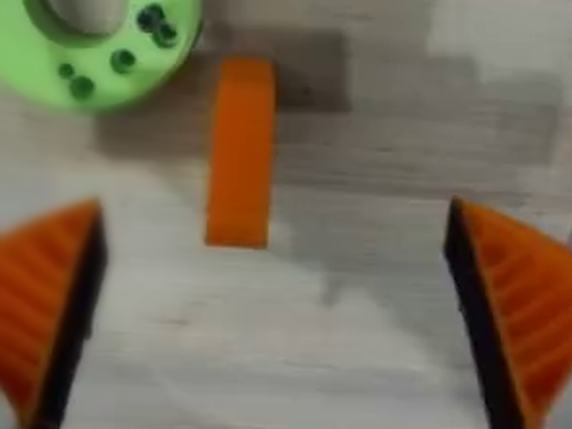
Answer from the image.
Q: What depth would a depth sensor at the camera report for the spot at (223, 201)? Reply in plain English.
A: The spot at (223, 201) is at a depth of 8.6in.
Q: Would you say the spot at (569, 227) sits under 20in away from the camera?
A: Yes.
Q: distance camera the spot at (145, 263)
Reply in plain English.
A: The camera is separated from the spot at (145, 263) by 12.6in.
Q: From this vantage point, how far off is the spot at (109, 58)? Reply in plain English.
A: Measured from the camera, the spot at (109, 58) is 10.1in away.
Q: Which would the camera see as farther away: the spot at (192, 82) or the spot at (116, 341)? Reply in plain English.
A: Of the spot at (192, 82) and the spot at (116, 341), the more distant from the viewpoint is the spot at (116, 341).
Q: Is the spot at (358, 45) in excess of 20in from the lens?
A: No.
